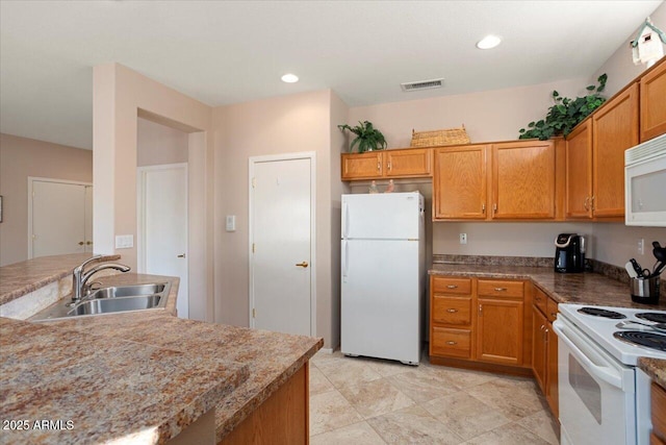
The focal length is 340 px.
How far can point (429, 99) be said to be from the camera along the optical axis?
141 inches

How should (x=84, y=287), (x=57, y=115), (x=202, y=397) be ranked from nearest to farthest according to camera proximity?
(x=202, y=397) → (x=84, y=287) → (x=57, y=115)

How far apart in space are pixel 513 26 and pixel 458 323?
2.32 metres

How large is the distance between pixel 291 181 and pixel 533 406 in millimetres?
2772

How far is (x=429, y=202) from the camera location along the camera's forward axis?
3607 mm

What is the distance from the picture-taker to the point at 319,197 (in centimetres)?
340

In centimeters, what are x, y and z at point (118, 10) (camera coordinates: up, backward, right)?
(133, -212, -135)

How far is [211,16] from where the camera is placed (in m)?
2.17

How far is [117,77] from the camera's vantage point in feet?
9.14

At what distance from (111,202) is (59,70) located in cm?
132

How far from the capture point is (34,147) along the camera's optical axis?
5.23 m

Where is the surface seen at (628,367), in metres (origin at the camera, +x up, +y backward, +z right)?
(-0.52, -1.22, 1.07)

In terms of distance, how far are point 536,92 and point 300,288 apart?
302cm

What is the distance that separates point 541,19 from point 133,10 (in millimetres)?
2624

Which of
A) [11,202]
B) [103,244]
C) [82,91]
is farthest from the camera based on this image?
[11,202]

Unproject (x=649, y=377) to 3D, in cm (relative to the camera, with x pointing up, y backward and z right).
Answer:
(-53, -116, 109)

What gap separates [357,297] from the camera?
322cm

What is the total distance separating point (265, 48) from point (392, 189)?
1.66m

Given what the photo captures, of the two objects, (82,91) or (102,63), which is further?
(82,91)

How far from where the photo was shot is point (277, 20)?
7.27 ft

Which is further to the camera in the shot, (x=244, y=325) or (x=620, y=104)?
(x=244, y=325)

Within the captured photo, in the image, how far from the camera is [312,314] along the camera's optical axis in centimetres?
344

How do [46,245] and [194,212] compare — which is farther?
[46,245]
